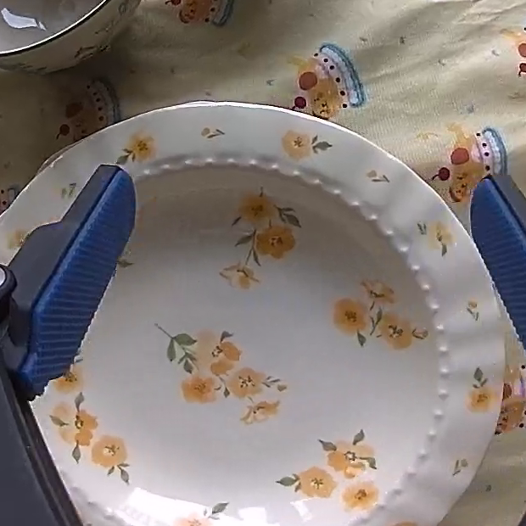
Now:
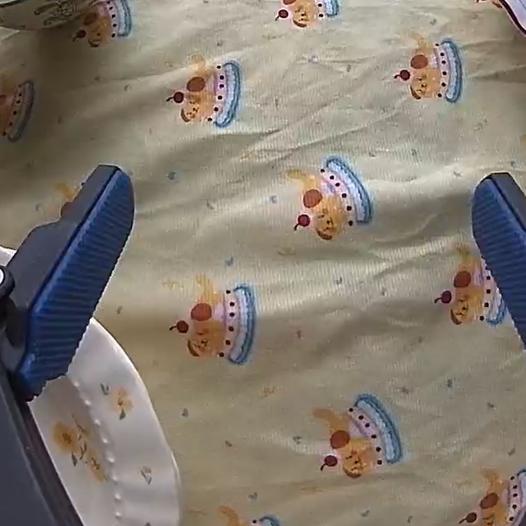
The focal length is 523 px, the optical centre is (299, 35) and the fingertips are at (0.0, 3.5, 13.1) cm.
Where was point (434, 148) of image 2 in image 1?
out of view
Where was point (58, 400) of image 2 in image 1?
[345, 270]
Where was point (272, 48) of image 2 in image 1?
out of view
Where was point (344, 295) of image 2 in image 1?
out of view
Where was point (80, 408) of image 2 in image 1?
[387, 263]
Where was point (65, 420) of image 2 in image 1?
[350, 293]
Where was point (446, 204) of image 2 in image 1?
out of view
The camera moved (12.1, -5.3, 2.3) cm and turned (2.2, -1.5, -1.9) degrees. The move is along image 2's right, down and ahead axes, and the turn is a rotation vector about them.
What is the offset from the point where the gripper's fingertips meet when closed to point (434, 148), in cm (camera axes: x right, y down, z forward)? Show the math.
Match in image 1: out of view, so can't triangulate
Estimated depth ≈ 24.7 cm
Right of the camera ≈ 6.6 cm
Down from the camera ≈ 5.6 cm
From the fingertips = (right, down, depth) - fingertips = (6.6, 5.6, 24.7) - (0.0, 3.5, 13.1) = (6.6, 2.1, 11.6) cm
Would closing now pinch that exact spot? no
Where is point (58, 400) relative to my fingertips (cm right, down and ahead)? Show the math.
Match in image 1: (345, 270)
Lens distortion: too large to triangulate
Estimated depth ≈ 16.3 cm
Right of the camera ≈ -10.2 cm
Down from the camera ≈ 15.4 cm
From the fingertips = (right, down, depth) - fingertips = (-10.2, 15.4, 16.3) - (0.0, 3.5, 13.1) = (-10.2, 11.9, 3.2) cm
Would closing now pinch that exact spot? no
